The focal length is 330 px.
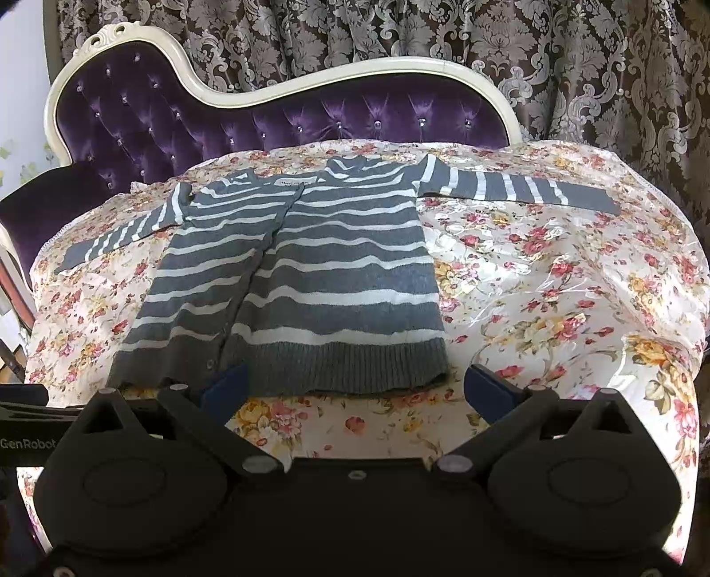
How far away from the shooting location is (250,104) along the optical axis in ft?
2.264

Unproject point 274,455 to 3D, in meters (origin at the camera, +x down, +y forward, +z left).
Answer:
(0.099, 0.179, 0.051)

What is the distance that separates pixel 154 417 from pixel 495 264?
0.293 m

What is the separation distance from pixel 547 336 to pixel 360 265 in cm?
16.9

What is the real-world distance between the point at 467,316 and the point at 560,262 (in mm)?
97

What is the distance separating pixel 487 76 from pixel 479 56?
50 millimetres

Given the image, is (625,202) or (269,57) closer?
(625,202)

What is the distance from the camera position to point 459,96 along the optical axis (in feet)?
1.929

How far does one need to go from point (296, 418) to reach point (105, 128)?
954 millimetres

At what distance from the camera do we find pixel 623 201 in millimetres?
389

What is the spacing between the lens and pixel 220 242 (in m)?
0.365

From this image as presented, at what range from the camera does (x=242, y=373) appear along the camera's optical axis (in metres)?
0.118

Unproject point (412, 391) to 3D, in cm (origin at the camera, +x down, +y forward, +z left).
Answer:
(6.5, 20.6, -3.4)

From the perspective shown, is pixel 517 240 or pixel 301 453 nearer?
pixel 301 453

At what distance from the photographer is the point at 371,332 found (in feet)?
0.810

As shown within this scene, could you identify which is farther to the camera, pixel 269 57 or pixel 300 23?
pixel 269 57

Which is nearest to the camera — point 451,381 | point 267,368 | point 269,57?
point 451,381

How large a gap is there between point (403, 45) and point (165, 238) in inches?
24.62

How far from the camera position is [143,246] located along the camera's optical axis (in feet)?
1.345

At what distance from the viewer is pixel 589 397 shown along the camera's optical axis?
116mm

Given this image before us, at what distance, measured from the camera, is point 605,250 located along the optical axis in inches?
11.59

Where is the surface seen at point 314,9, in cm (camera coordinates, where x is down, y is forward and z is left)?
(-62.6, 53.1, 9.8)

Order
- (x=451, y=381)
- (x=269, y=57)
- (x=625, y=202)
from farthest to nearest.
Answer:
(x=269, y=57), (x=625, y=202), (x=451, y=381)
